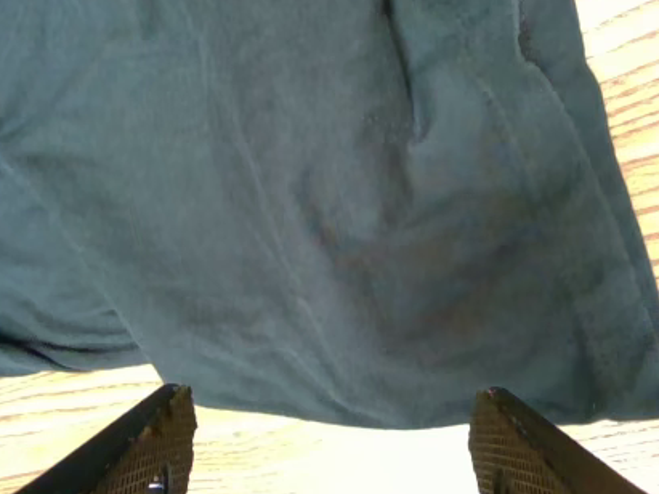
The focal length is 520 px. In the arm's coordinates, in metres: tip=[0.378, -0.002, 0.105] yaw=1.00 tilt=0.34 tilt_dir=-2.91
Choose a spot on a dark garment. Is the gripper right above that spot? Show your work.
Dark garment: at (226, 159)
Spot straight below the gripper: (404, 258)
Offset right in the image ≈ -0.074 m
Offset up in the image ≈ 0.037 m
Image right, in the arm's axes = (cos(yaw), sin(yaw)) = (cos(1.00), sin(1.00)) = (0.540, 0.841)
Image up, in the arm's axes = (-sin(yaw), cos(yaw)) = (-0.841, 0.540)
Move = offset right · image right + offset up · image up = -0.074 · (0.540, 0.841) + 0.037 · (-0.841, 0.540) = (-0.071, -0.042) m
New position = tip + move = (0.378, -0.002) + (-0.071, -0.042) = (0.307, -0.044) m
Distance to move = √((-0.071)² + (-0.042)²) = 0.082 m
Lined up (within 0.02 m)? 0.082 ≥ 0.02, so no
